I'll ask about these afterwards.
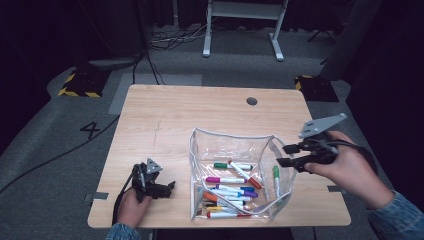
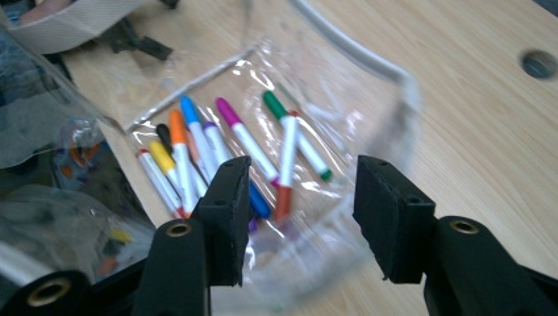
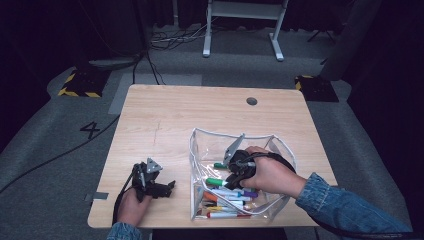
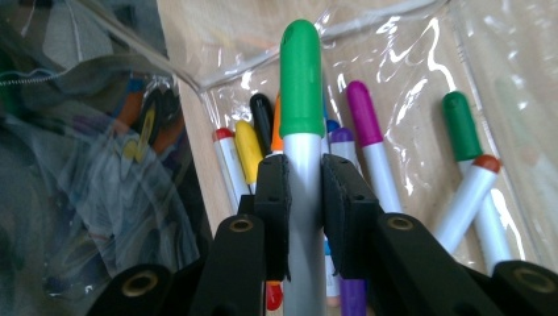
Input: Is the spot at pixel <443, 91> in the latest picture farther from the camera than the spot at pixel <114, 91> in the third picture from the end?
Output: No.
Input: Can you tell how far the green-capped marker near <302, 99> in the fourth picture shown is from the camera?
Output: 5 in.
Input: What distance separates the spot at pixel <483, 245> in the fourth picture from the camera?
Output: 8 in.
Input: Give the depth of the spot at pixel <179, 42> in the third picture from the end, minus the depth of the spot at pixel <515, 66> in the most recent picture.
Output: 8 in.
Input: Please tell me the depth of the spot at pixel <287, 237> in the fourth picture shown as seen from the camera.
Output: 3 in.
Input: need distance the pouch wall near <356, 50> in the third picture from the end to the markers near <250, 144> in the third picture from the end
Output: 8 in.
